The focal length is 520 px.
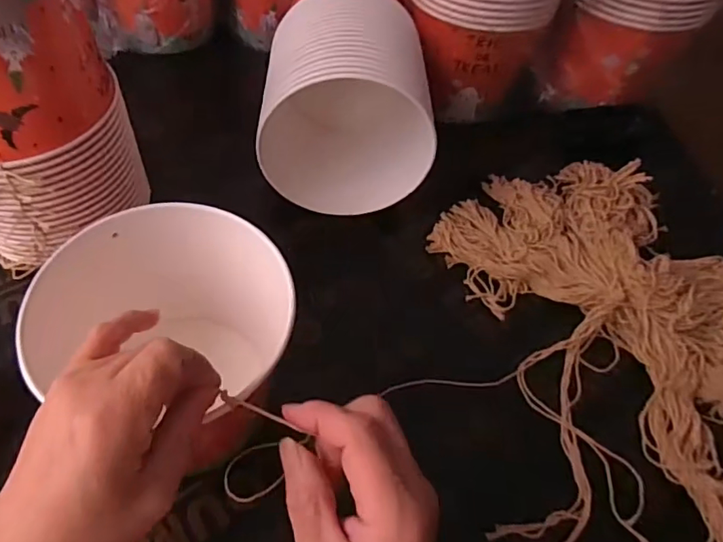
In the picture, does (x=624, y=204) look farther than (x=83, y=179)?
Yes

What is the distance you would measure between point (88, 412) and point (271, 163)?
1.419 feet

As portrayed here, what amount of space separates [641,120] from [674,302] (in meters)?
0.320

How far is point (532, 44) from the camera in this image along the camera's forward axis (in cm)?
61.6

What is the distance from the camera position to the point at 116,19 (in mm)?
636

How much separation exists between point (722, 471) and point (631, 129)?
0.441 m

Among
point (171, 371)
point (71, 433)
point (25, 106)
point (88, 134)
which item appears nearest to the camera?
point (71, 433)

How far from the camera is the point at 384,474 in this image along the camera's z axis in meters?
0.242

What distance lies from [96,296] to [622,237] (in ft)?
1.547

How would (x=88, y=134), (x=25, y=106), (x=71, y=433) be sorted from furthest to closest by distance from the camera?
(x=88, y=134), (x=25, y=106), (x=71, y=433)

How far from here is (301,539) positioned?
0.809ft

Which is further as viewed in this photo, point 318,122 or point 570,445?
point 318,122

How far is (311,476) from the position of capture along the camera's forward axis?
251 millimetres

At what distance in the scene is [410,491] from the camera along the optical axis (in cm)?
24.8

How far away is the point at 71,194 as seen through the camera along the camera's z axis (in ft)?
1.366

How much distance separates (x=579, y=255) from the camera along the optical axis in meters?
0.530

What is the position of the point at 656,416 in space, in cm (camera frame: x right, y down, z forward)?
(22.9, 11.4, 45.7)

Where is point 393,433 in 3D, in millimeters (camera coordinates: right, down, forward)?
(13, 79, 264)

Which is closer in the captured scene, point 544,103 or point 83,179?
point 83,179

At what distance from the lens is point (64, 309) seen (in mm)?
332

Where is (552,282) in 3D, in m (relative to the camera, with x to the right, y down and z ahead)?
(0.174, 0.009, 0.520)

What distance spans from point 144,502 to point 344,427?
95mm

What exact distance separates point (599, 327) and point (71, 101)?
1.560 feet
